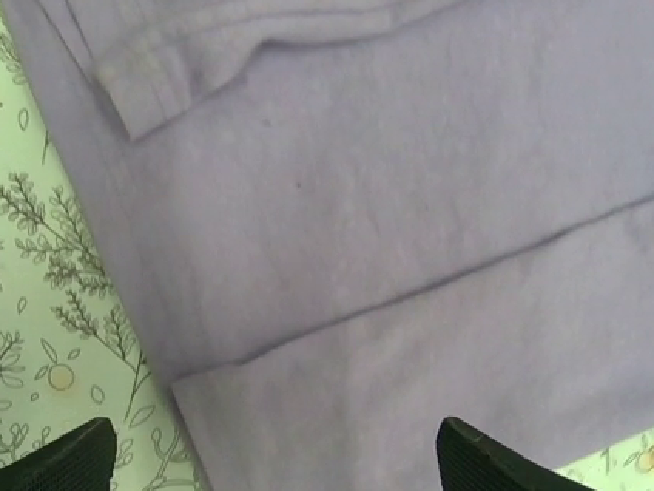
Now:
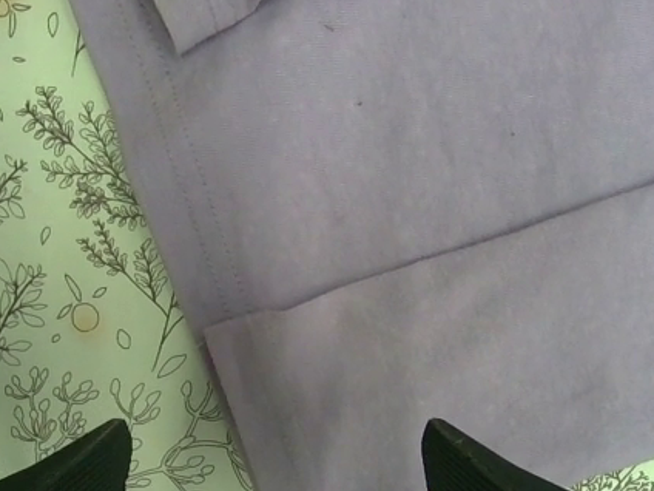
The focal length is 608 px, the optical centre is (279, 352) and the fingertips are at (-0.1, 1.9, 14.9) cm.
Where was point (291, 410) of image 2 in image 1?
[251, 449]
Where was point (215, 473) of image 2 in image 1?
out of view
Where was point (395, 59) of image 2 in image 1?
[326, 147]
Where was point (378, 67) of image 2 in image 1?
[312, 154]
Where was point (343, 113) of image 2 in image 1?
[284, 194]
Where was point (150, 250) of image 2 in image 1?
[119, 315]
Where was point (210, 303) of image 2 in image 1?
[175, 360]
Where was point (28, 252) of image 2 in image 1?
[6, 321]
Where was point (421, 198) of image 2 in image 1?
[354, 263]
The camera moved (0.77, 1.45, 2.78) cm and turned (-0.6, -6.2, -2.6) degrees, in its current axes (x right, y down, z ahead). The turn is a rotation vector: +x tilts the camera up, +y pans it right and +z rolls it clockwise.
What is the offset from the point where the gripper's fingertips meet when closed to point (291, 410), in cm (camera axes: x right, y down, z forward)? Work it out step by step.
Same point in image 1: (251, 449)
Lens distortion: small
Without the rotation = (251, 449) rotated by (0.6, 6.2, 2.6) degrees = (313, 443)
Parallax in y = 443 - 410 = 33 px
Pixels from centre = 443 - 352 = 91 px
Depth = (focal length * move down - pixels from centre * move ahead) / parallax = (608 * 1.45 - 91 * 2.78) / 33 = (881.6 - 252.98) / 33 = 628.62 / 33 = 19.0 cm
Right of the camera = (x - centre x) * depth / focal length = (291 - 279) * 19.0 / 608 = 0.4 cm
Down from the camera = (y - centre y) * depth / focal length = (410 - 352) * 19.0 / 608 = 1.8 cm
From the fingertips = (right, down, depth) - fingertips = (0.4, 1.8, 19.0) - (-0.1, 1.9, 14.9) = (0.5, -0.1, 4.1) cm
If I closed now, would that point be between the fingertips? no
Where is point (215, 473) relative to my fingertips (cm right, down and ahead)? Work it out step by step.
Same point in image 1: out of view, so can't triangulate
Estimated depth ~ 20.0 cm
Right of the camera = (x - centre x) * depth / focal length = (215 - 279) * 20.0 / 608 = -2.1 cm
Down from the camera = (y - centre y) * depth / focal length = (473 - 352) * 20.0 / 608 = 4.0 cm
From the fingertips = (right, down, depth) - fingertips = (-2.1, 4.0, 20.0) - (-0.1, 1.9, 14.9) = (-2.0, 2.1, 5.1) cm
If I closed now, would that point be between the fingertips? no
